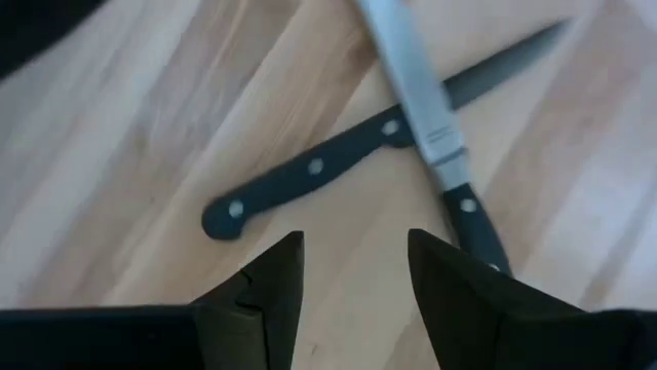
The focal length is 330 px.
Give the depth of the point at (587, 17) relative to the camera. Round it.
Answer: 0.20 m
Give the depth of the point at (219, 354) relative to the camera. Round it.
Answer: 0.04 m
Give the depth of the point at (469, 268) relative to the camera. Round it.
Answer: 0.08 m
